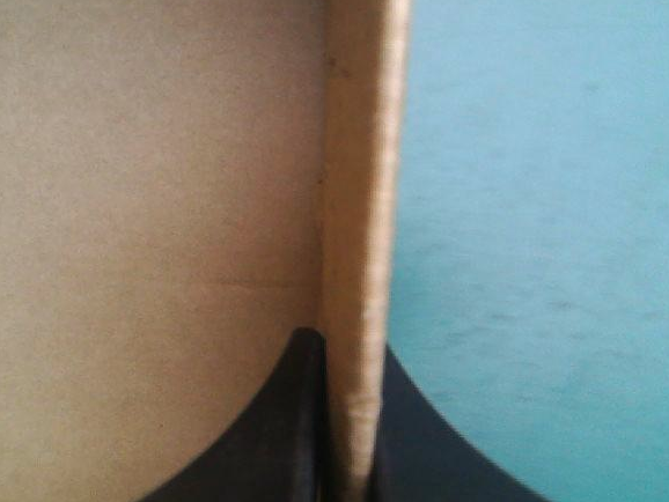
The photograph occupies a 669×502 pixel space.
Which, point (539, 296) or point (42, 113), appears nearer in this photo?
point (42, 113)

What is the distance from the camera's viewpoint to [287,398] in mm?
90

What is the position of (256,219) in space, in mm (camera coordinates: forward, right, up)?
(162, -22, 9)

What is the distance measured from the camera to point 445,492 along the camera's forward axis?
0.067m

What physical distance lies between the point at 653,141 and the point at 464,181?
0.062m

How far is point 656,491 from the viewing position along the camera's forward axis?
0.198 m

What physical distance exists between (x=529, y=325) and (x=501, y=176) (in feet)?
0.161

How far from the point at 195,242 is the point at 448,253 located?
78 millimetres

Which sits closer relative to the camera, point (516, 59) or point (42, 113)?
point (42, 113)

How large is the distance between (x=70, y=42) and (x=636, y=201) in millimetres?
176

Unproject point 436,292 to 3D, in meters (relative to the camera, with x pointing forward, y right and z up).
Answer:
(0.183, 0.033, -0.013)

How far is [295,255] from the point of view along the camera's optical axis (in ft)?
0.537

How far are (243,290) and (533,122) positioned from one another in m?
0.103

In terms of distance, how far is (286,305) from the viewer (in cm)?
16.6

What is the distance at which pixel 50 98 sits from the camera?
0.502 ft

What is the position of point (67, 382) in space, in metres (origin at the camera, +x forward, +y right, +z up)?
(0.166, -0.076, -0.037)

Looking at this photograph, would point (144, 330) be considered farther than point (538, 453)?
No

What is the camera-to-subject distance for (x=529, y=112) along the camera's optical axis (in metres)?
0.178

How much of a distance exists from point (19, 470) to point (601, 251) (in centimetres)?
18.8

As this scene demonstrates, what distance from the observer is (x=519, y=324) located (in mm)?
187

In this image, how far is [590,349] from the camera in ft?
0.623
